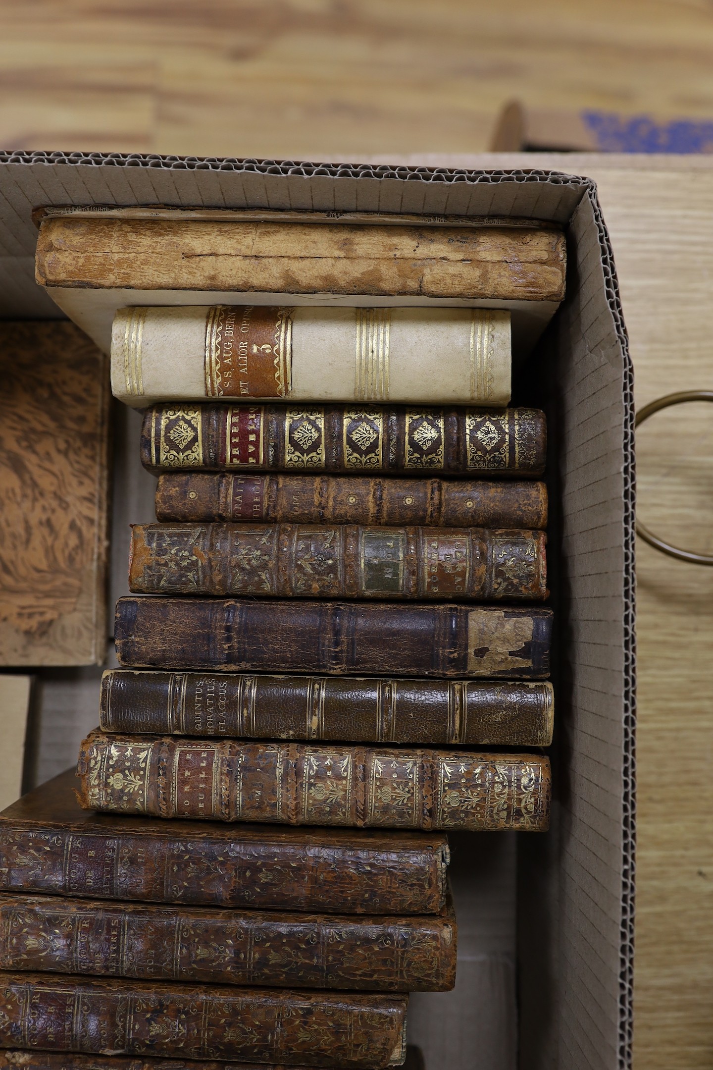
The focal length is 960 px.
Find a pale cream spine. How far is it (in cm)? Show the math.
Pixel: (326, 354)
Opposite edges: (111, 354), (509, 354)
Span in the image = 509 - 111 = 398 px
True span ≈ 16.6 cm
Depth = focal length * true span / span in the image = 960 * 16.6 / 398 = 40.0 cm
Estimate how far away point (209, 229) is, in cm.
39.1
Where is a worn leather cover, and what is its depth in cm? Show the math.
Pixel: (305, 257)
Opposite edges: (39, 252), (561, 265)
Span in the image = sqrt((561 - 39)^2 + (265 - 252)^2) = 522 px
True span ≈ 21.2 cm
Depth = focal length * true span / span in the image = 960 * 21.2 / 522 = 39.0 cm
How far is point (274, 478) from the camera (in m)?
0.414
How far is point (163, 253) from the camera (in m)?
0.389
